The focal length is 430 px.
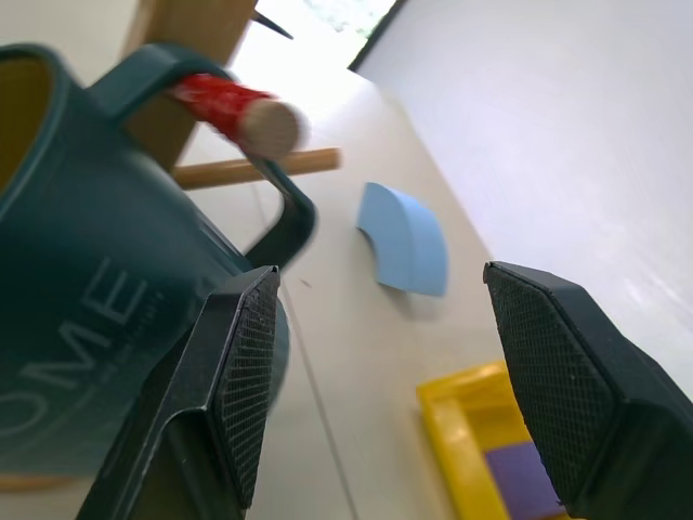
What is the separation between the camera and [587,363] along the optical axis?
0.204 feet

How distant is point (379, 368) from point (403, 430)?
52 mm

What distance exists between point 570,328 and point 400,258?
345 millimetres

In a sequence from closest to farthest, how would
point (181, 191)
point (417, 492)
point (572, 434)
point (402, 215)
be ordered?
point (572, 434)
point (181, 191)
point (417, 492)
point (402, 215)

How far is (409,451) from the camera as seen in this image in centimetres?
32.1

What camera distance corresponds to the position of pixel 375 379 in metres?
0.347

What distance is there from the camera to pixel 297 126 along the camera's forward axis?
0.281 ft

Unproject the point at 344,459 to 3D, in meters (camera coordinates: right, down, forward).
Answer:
(0.002, 0.134, 0.284)

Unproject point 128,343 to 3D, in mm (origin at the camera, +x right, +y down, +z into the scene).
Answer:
(-38, 15, 75)

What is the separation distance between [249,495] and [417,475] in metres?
0.274

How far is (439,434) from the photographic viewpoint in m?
0.316

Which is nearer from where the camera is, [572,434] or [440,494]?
[572,434]

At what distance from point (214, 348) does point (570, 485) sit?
60 mm

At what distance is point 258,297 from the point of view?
0.287ft

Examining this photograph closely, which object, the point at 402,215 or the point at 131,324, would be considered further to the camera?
the point at 402,215

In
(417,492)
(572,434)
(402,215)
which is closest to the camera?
(572,434)

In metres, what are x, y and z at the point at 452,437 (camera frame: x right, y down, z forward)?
(0.081, 0.131, 0.312)

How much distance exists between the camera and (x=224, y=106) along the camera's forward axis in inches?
3.59

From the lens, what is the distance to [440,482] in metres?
0.317

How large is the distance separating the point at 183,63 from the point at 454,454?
303mm

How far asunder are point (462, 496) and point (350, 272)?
0.212 metres

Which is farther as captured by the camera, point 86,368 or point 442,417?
point 442,417

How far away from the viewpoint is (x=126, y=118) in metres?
0.096
